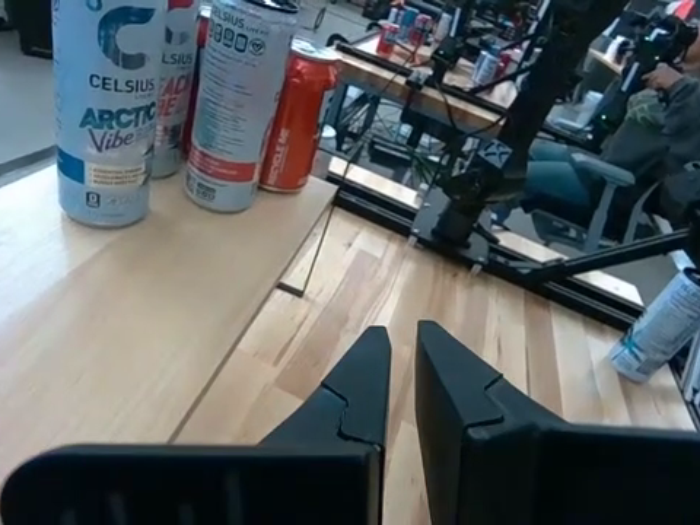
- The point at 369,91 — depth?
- 1.657 m
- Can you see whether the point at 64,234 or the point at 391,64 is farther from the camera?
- The point at 391,64
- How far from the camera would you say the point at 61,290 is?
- 0.263 m
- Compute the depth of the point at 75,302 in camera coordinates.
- 0.260 m
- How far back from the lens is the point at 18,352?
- 0.224 m
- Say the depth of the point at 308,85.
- 0.371 m
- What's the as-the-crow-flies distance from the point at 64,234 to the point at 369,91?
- 1.496 m
